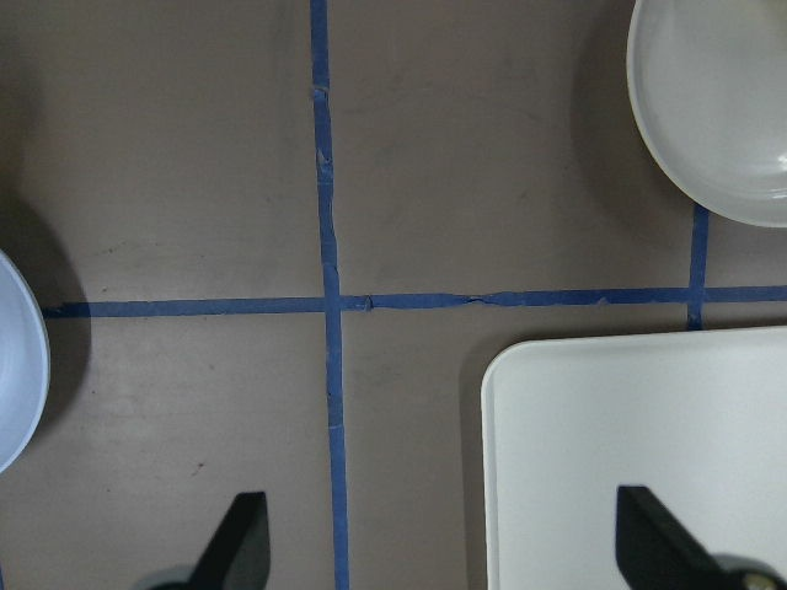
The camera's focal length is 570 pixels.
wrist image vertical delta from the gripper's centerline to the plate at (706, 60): 183mm up.
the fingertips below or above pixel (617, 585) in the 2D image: Above.
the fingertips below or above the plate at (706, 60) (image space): Below.
